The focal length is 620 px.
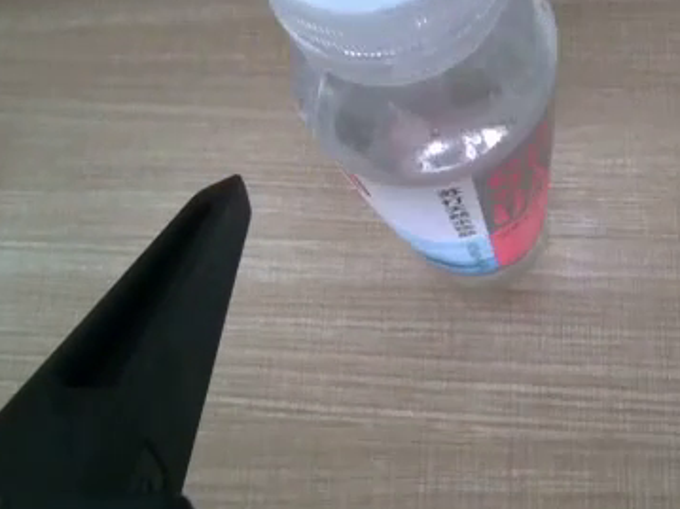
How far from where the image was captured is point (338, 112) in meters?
0.115

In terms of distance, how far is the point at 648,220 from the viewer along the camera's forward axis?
256 mm

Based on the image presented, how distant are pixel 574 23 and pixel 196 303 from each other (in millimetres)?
259

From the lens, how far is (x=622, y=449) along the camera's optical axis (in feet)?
0.792

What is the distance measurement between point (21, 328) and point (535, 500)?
0.844ft

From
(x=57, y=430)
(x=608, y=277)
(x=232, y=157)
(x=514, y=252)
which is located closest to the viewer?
(x=57, y=430)

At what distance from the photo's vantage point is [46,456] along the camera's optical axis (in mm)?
74

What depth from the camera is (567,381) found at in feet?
0.831

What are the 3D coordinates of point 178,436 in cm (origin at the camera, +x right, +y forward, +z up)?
(-2.2, 9.4, -2.6)

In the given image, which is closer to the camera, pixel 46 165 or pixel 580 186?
pixel 580 186

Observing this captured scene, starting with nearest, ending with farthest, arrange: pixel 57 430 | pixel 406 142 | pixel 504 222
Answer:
pixel 57 430 < pixel 406 142 < pixel 504 222

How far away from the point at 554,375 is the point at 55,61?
0.316m

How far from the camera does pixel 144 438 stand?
3.33 inches

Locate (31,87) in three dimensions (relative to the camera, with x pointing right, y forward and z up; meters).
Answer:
(-0.169, 0.371, 0.093)

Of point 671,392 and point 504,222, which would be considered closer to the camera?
point 504,222

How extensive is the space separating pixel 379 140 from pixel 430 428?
0.181 m

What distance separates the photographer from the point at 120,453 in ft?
0.258

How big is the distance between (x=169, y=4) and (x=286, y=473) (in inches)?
10.13

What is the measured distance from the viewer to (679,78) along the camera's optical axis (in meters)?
0.265

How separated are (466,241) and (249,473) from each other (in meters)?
0.171

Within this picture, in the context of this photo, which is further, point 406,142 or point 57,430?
point 406,142

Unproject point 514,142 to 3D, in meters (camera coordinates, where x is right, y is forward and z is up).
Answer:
(0.034, 0.118, 0.022)

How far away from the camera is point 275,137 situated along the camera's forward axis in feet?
1.046
